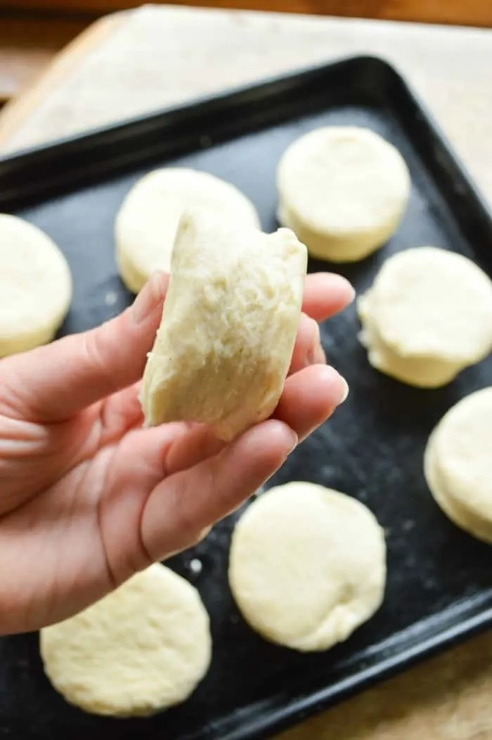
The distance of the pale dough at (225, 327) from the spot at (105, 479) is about 124 mm.
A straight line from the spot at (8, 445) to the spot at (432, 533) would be 201 mm long.
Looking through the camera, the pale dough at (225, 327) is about 372 mm away.
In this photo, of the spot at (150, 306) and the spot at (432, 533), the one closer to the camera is the spot at (150, 306).
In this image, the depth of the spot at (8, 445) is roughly 447 mm.
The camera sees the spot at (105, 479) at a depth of 472 mm.
